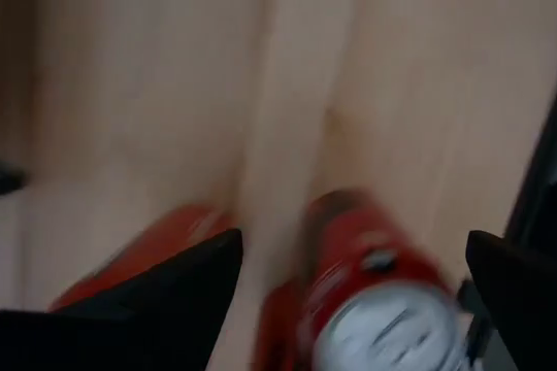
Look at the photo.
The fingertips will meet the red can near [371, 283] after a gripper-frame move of 0.6 cm right, 2.0 cm down and 0.7 cm forward.
